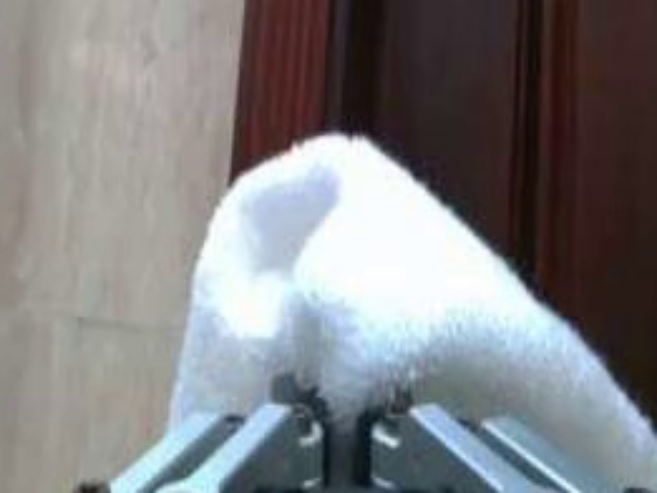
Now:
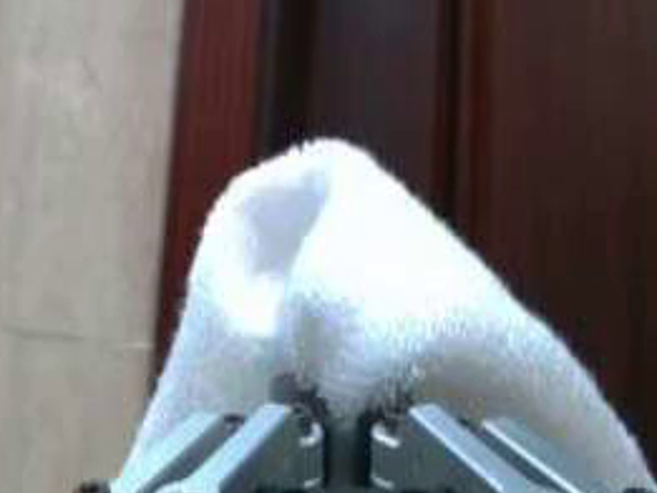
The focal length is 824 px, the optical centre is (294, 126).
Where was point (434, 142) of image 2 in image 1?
[512, 134]
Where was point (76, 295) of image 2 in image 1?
[137, 282]
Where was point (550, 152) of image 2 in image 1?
[639, 138]
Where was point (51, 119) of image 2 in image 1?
[110, 99]
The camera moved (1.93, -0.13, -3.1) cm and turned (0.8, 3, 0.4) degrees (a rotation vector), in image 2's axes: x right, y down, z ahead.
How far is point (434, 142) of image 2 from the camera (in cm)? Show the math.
Match in image 1: (512, 134)
Lens distortion: small
With the camera's turn undone = (512, 134) rotated by (-0.8, -3, -0.4) degrees = (467, 144)
Disparity in x = 467 - 434 = 33 px
Pixels from centre = 467 - 294 = 173 px
Depth = (focal length * move right - pixels from centre * move ahead) / disparity = (824 * 1.93 - 173 * (-3.1)) / 33 = (1590.32 - (-536.3)) / 33 = 2126.62 / 33 = 64.4 cm
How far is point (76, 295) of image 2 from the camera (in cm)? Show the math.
Match in image 1: (137, 282)
Lens distortion: small, but non-square pixels can throw off triangulation
Estimated depth ~ 62.8 cm
